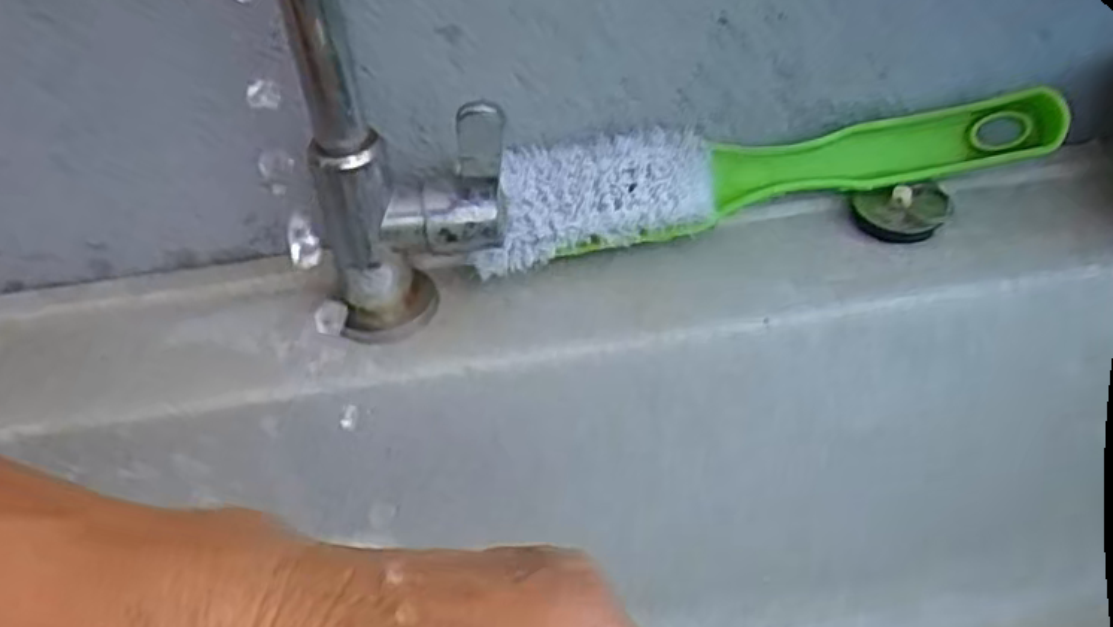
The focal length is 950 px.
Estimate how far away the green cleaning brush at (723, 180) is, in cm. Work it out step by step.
Opposite edges: (504, 210), (1066, 138)
True size across the view ≈ 22.4 cm
Size in pixels = √((1066 - 504)² + (210 - 138)²) = 567 px
Distance = focal length · true size / size in pixels = 950 · 22.4 / 567 = 37.5 cm
